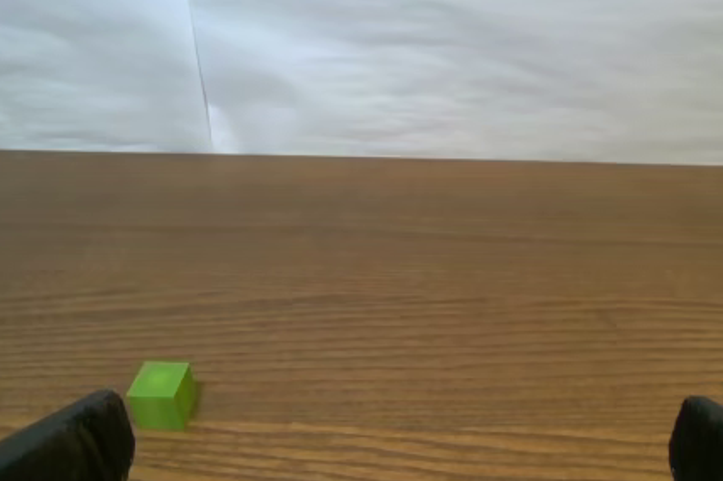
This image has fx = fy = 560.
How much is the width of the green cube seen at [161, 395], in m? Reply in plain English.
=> The real width of the green cube seen at [161, 395] is roughly 0.037 m.
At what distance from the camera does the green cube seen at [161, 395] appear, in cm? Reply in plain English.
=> The green cube seen at [161, 395] lies at roughly 30.2 cm from the camera.
